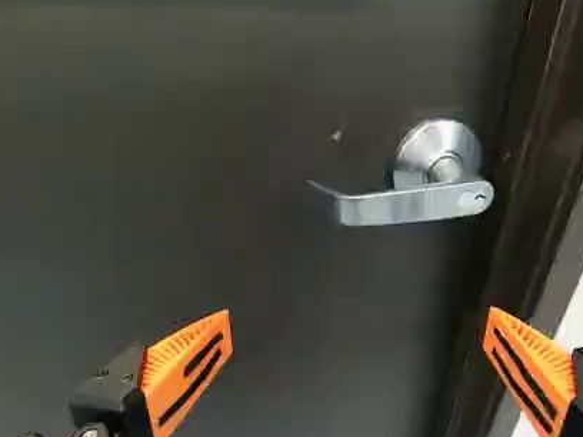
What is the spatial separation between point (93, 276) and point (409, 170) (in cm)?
28.0

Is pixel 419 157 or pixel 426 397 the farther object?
pixel 426 397

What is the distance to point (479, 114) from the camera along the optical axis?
28.1 centimetres

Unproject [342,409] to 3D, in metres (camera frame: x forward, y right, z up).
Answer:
(0.424, 0.065, -0.248)

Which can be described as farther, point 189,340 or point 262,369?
point 262,369

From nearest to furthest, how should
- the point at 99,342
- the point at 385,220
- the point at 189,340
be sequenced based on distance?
the point at 189,340 → the point at 385,220 → the point at 99,342

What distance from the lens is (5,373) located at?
0.34 metres

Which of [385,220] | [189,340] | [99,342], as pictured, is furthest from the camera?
[99,342]

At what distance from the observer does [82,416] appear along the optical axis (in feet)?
0.37

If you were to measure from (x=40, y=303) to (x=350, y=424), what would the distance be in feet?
1.23

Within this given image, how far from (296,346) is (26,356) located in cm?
24.3

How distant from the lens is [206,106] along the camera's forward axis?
265 mm

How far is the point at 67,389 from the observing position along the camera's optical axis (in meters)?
0.36

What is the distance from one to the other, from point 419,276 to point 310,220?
0.457ft

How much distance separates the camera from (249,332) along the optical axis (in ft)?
1.16

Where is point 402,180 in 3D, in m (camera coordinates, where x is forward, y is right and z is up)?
(0.289, 0.097, 0.033)

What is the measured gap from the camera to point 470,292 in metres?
0.35

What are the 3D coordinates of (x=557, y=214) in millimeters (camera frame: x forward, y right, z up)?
(243, 213, 4)

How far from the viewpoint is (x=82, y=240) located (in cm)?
29.8

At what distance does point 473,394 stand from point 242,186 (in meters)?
0.37

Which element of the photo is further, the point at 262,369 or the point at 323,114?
the point at 262,369

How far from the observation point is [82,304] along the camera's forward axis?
1.058 feet

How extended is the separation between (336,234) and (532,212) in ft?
0.57
